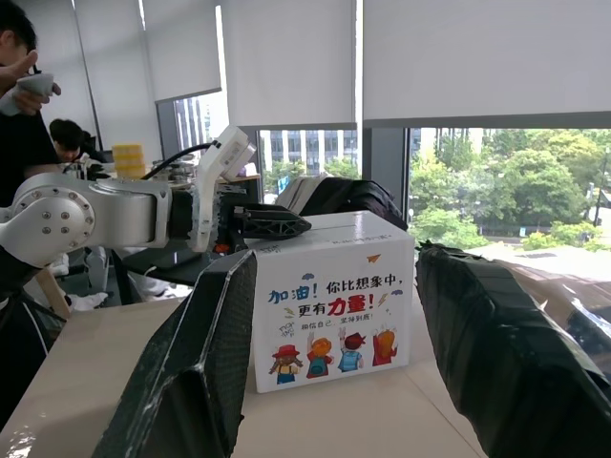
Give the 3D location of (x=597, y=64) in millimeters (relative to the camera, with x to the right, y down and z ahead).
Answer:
(545, -301, 682)

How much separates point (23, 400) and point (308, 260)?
33.7 cm

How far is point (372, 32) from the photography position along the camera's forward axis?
104.8 cm

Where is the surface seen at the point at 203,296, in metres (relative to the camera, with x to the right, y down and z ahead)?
(-0.018, 0.013, 0.072)

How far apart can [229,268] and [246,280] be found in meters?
0.011

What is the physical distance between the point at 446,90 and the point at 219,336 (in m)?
0.993

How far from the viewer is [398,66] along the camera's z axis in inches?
39.58

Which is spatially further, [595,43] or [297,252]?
[595,43]

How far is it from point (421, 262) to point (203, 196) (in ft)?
0.897

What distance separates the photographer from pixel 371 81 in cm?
108.5

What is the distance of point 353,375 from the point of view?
15.95 inches

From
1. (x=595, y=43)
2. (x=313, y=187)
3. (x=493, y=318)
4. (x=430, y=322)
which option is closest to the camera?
(x=493, y=318)

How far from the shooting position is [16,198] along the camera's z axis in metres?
0.282

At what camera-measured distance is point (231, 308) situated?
75mm

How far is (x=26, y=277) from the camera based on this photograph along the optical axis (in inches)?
11.53

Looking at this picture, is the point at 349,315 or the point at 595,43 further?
the point at 595,43

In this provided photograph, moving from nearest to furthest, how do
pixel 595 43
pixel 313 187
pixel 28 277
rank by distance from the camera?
pixel 28 277, pixel 595 43, pixel 313 187

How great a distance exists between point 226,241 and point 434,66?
2.623ft

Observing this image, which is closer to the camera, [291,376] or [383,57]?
[291,376]

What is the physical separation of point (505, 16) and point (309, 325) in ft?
2.651

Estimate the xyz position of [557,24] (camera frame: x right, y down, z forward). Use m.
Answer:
(0.501, -0.397, 0.725)

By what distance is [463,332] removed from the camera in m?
0.074

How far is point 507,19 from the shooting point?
788mm
